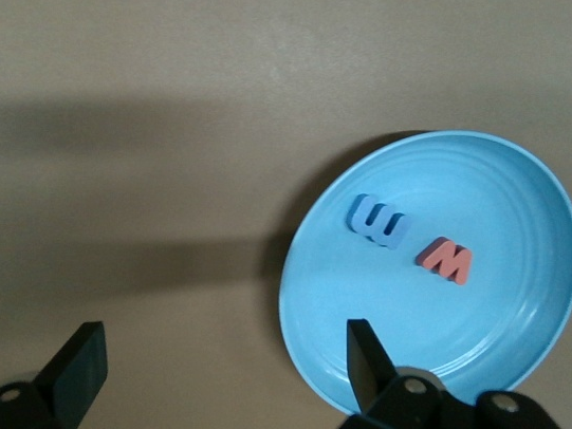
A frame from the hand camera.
**Question:** Would the blue letter at (380, 222) have to move leftward in the picture to reach its centre?
**Answer:** Yes.

**Question:** Should someone behind the camera, looking the same way, grab the blue plate at (504, 343) with their left or right hand to avoid reaching across their body?
**Answer:** Right.

